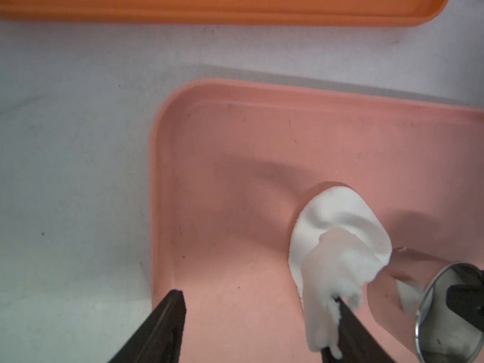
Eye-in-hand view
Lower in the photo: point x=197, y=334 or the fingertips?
point x=197, y=334
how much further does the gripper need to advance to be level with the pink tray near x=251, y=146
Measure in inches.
about 2.3 inches
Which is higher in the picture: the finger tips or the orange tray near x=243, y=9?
the orange tray near x=243, y=9
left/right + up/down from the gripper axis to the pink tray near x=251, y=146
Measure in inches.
0.4 inches to the right; 1.9 inches up
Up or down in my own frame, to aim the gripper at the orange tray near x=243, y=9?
up
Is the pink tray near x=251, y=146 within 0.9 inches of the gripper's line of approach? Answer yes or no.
no
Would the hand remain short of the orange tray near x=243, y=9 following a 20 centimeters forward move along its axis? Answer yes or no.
no
